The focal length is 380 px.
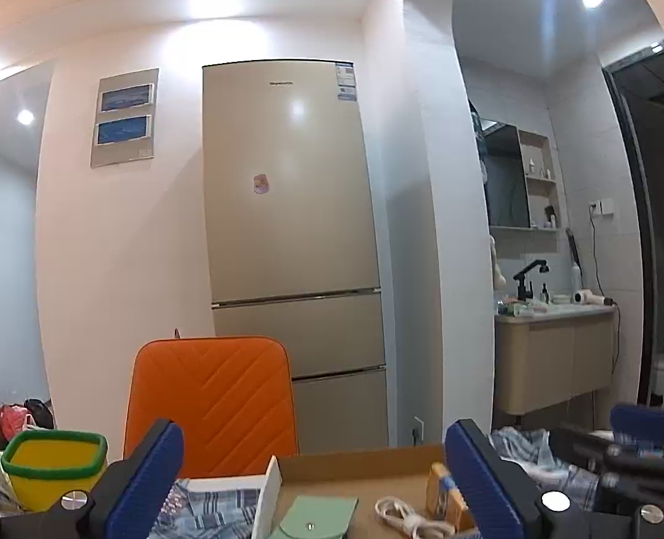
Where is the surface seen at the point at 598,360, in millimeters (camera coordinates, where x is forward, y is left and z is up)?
(1492, -1336, -398)

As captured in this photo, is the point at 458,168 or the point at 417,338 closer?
the point at 458,168

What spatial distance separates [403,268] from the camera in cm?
162.8

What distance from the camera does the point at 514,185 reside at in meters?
1.881

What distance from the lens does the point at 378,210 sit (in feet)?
5.837

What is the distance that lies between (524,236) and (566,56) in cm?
124.4

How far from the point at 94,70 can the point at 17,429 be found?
239.1 cm

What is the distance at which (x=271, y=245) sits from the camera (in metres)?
1.121

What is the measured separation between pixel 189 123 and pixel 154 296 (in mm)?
819

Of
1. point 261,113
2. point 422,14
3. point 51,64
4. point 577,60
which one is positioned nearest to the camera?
point 261,113

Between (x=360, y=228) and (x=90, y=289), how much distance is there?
4.001 feet

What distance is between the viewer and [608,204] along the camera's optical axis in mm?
1692

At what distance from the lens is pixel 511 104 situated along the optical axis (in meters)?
1.992

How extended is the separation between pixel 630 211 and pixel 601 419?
1200 millimetres

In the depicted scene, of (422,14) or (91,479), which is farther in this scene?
(422,14)

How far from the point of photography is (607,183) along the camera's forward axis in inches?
66.20

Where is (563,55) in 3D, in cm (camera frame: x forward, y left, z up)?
(174.0, -142.8, 138.9)

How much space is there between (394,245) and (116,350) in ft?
4.440

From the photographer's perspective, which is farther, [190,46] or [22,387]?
[22,387]

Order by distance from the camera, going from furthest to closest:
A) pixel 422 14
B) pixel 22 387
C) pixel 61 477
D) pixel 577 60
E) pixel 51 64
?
pixel 22 387 → pixel 577 60 → pixel 51 64 → pixel 422 14 → pixel 61 477

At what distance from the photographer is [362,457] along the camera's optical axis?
43.7 cm

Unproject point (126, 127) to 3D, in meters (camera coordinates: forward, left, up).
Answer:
(1.522, 0.959, 0.716)

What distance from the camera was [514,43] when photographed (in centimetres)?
176.2
